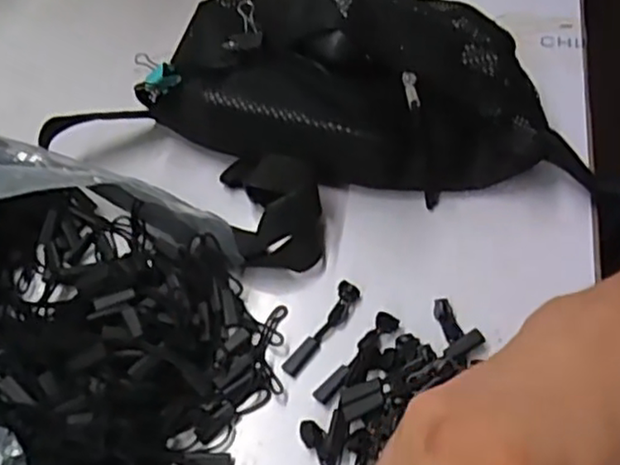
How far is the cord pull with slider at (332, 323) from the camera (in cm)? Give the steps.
Edge pixels: (355, 285), (290, 377)
Actual span ≈ 6.5 cm
Span in the image = √((355 − 290)² + (377 − 285)²) = 113 px
Focal length ≈ 660 px
Distance = focal length × actual span / span in the image = 660 × 6.5 / 113 = 38.0 cm
